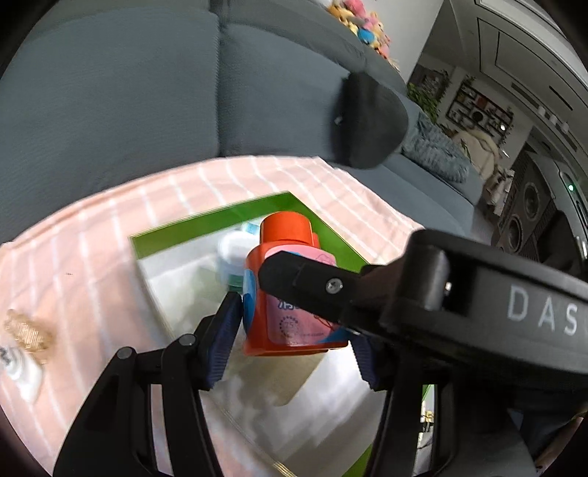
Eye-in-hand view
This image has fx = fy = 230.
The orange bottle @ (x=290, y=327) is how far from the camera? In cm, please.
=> 8.4 cm
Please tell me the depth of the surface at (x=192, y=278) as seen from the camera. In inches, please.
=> 8.7 in
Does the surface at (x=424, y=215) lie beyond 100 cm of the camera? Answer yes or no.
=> no
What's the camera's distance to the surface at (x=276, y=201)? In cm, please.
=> 26.9 cm
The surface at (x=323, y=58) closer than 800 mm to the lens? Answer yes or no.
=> yes
